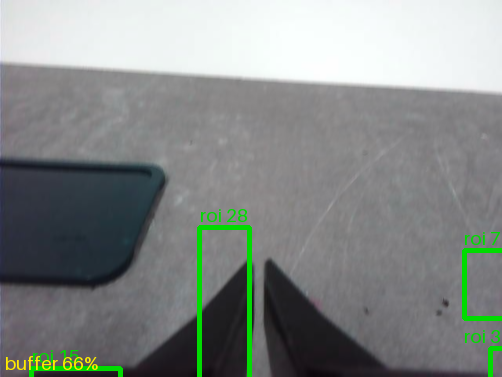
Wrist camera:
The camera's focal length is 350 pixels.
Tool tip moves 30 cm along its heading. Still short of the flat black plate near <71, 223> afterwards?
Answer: No.
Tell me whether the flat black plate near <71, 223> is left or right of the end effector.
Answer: Left.
